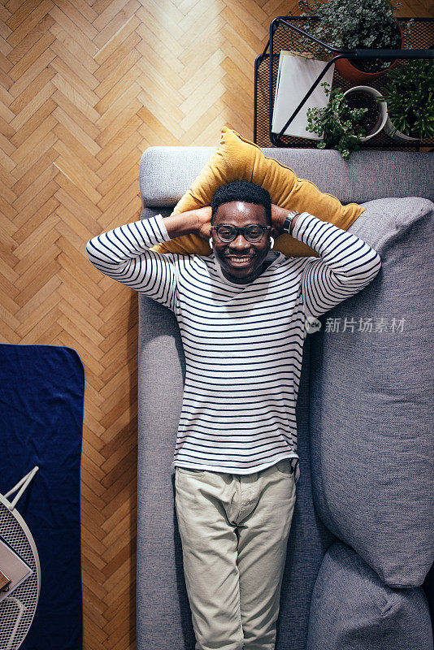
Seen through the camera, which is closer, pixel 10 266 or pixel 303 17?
pixel 303 17

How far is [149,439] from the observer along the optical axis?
1.46 m

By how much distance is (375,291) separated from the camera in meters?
1.28

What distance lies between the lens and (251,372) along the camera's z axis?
135 cm

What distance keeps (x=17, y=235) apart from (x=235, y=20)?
4.55ft

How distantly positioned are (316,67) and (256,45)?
1.55 ft

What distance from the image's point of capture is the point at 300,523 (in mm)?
1467

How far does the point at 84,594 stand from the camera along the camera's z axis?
1.74 metres

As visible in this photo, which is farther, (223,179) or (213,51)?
(213,51)

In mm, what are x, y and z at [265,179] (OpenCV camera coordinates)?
(160, -479, 1376)

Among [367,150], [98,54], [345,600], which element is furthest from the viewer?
[98,54]

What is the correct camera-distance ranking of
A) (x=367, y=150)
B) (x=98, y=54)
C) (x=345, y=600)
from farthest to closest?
1. (x=98, y=54)
2. (x=367, y=150)
3. (x=345, y=600)

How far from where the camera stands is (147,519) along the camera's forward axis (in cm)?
143

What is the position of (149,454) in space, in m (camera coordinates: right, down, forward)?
(-0.23, 0.45, 1.46)

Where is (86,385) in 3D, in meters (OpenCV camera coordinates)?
(-0.58, 0.27, 1.84)

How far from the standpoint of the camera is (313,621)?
1344 millimetres

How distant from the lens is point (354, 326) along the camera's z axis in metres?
1.33

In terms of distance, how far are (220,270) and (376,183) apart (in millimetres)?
662

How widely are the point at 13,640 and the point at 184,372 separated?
1.00 metres

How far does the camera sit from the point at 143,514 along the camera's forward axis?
144cm

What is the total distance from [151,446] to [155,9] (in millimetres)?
1880

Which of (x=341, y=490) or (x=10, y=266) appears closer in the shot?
(x=341, y=490)

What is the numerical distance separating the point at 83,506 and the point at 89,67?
6.36 ft
